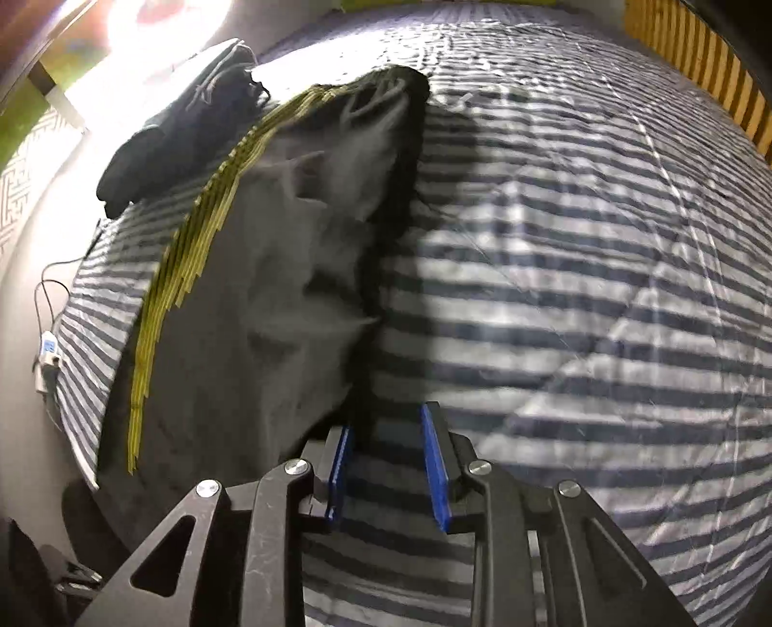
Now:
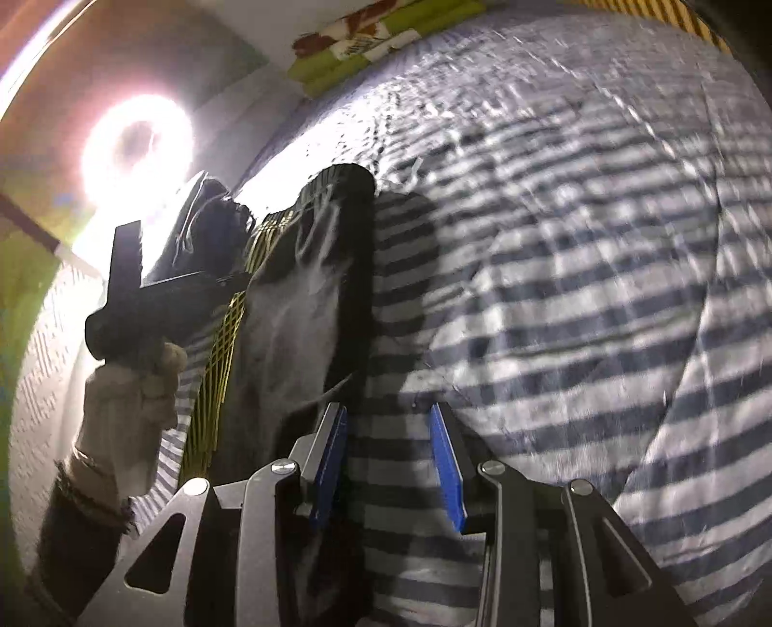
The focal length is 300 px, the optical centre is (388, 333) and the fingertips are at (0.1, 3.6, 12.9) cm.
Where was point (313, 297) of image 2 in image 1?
[360, 154]
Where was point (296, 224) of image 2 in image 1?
[349, 95]
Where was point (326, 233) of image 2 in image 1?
[389, 112]
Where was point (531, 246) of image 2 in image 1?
[549, 181]
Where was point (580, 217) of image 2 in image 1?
[588, 179]
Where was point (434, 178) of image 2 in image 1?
[479, 112]
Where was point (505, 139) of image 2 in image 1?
[544, 110]
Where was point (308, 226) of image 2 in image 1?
[363, 100]
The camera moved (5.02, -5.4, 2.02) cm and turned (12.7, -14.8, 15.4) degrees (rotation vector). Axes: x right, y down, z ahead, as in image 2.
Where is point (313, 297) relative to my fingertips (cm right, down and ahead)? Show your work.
Match in image 1: (360, 154)
Lens distortion: too large to triangulate
Estimated depth ≈ 18.8 cm
Right of the camera = (x − centre x) × depth / focal length = (313 − 388) × 18.8 / 300 = -4.7 cm
Down from the camera = (y − centre y) × depth / focal length = (297 − 333) × 18.8 / 300 = -2.3 cm
From the fingertips = (right, down, depth) − fingertips = (-4.7, -2.3, 18.8) − (0.1, 3.6, 12.9) = (-4.8, -5.9, 5.9) cm
Between the fingers? no
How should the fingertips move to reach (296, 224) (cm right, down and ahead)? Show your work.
Match in image 1: (349, 95)
Lens distortion: too large to triangulate
Estimated depth ≈ 22.9 cm
Right of the camera ≈ -7.6 cm
Down from the camera ≈ -9.0 cm
From the fingertips = (right, down, depth) − fingertips = (-7.6, -9.0, 22.9) − (0.1, 3.6, 12.9) = (-7.7, -12.6, 10.0) cm
Between the fingers? no
